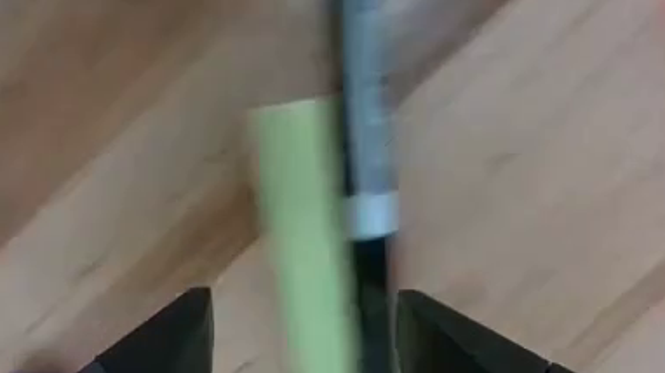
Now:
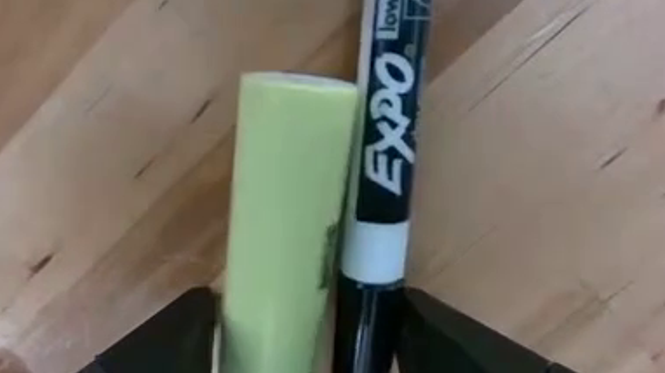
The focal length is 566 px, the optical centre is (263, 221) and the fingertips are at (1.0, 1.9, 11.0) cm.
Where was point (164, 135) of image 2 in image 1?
[189, 173]
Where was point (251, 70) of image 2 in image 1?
[257, 107]
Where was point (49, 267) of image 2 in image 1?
[96, 272]
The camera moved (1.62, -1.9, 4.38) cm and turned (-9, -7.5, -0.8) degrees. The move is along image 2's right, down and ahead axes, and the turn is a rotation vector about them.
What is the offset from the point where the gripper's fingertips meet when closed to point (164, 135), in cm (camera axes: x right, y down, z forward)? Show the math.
In image 1: (189, 173)
Lens distortion: small
Corrected for the turn = (189, 173) rotated by (9, 7.5, 0.8) degrees = (264, 82)
Parallax in x = 264 - 164 = 100 px
Pixels from centre = 264 - 263 = 1 px
Depth = (focal length * move right - pixels from centre * move ahead) / parallax = (566 * 1.62 - 1 * 4.38) / 100 = (916.92 - 4.38) / 100 = 912.54 / 100 = 9.1 cm
Right of the camera = (x - centre x) * depth / focal length = (164 - 263) * 9.1 / 566 = -1.6 cm
Down from the camera = (y - centre y) * depth / focal length = (135 - 221) * 9.1 / 566 = -1.4 cm
Offset = (right, down, depth) - fingertips = (-1.6, -1.4, 9.1) - (1.0, 1.9, 11.0) = (-2.6, -3.3, -1.9) cm
Between the fingers? no
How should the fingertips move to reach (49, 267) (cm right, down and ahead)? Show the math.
In image 1: (96, 272)
Lens distortion: small
Corrected for the turn = (96, 272) rotated by (9, 7.5, 0.8) degrees = (174, 181)
Parallax in x = 174 - 49 = 125 px
Pixels from centre = 174 - 263 = -89 px
Depth = (focal length * move right - pixels from centre * move ahead) / parallax = (566 * 1.62 - (-89) * 4.38) / 125 = (916.92 - (-389.82)) / 125 = 1306.74 / 125 = 10.5 cm
Right of the camera = (x - centre x) * depth / focal length = (49 - 263) * 10.5 / 566 = -4.0 cm
Down from the camera = (y - centre y) * depth / focal length = (267 - 221) * 10.5 / 566 = 0.9 cm
Offset = (right, down, depth) - fingertips = (-4.0, 0.9, 10.5) - (1.0, 1.9, 11.0) = (-5.0, -1.0, -0.5) cm
Between the fingers? maybe
